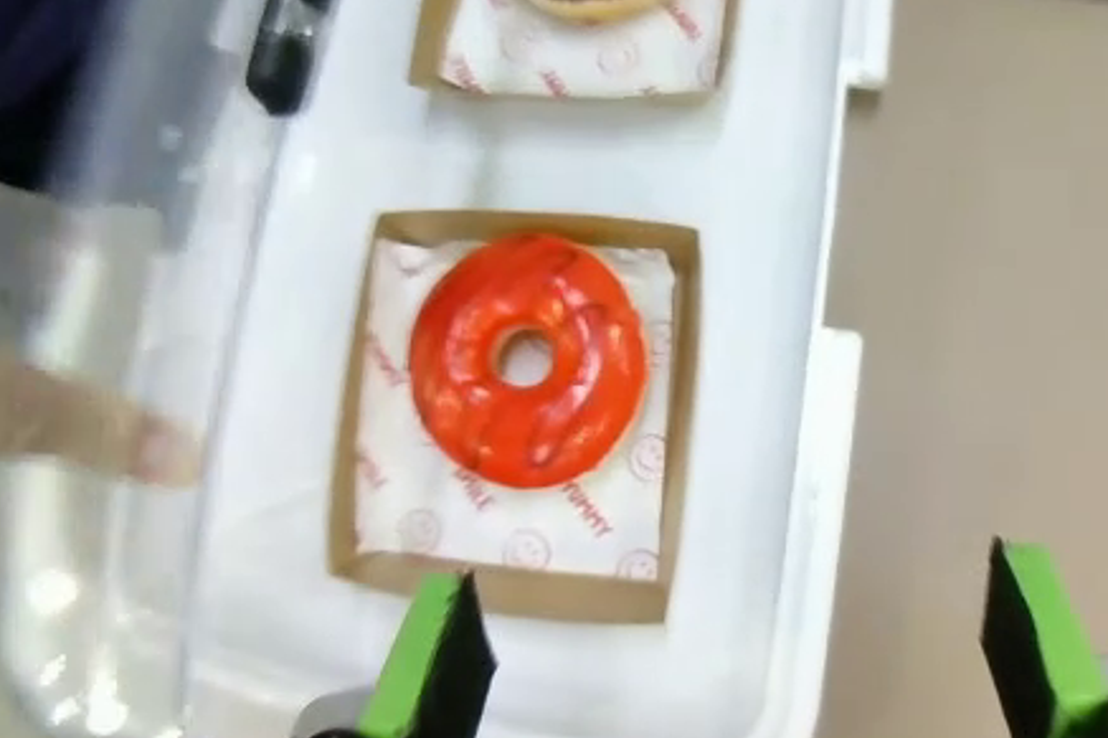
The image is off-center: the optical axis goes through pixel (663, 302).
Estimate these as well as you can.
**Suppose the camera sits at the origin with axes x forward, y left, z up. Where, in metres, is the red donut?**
(0.317, 0.042, -0.046)

